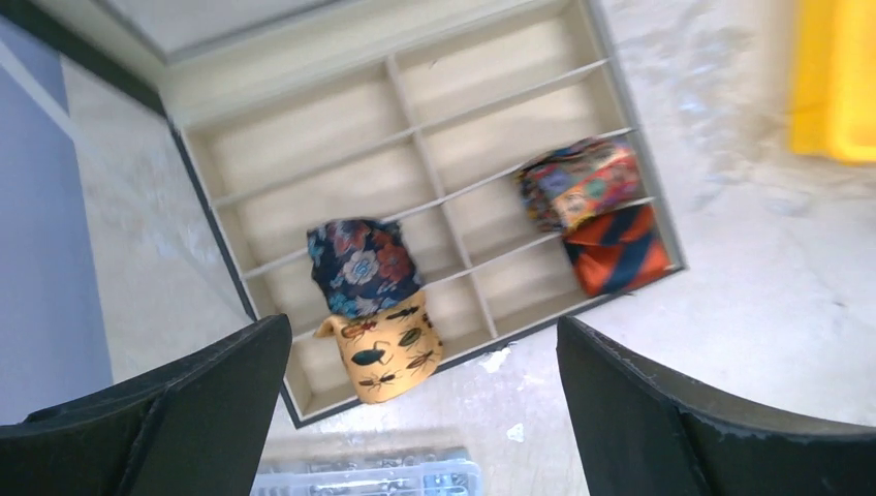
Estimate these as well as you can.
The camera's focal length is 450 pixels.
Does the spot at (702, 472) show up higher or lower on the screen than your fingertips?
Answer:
lower
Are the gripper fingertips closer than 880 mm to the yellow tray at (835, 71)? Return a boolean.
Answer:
true
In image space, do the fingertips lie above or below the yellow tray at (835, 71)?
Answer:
below
